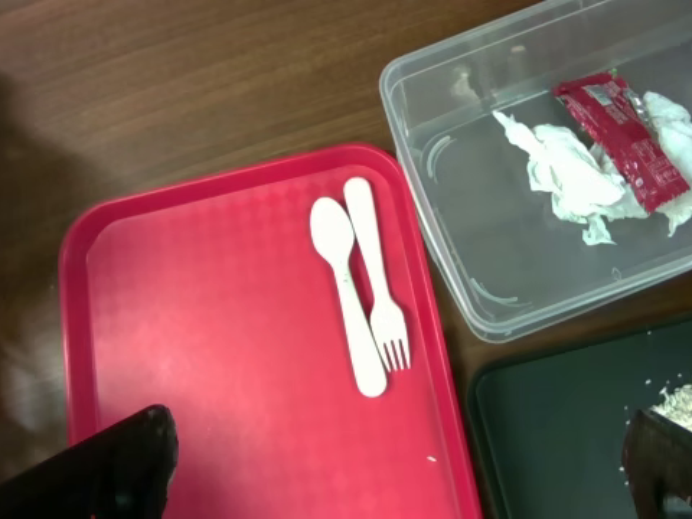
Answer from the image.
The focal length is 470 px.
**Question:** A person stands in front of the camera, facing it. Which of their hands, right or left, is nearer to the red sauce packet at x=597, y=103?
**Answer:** left

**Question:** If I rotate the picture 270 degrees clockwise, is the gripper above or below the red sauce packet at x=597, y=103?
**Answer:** below

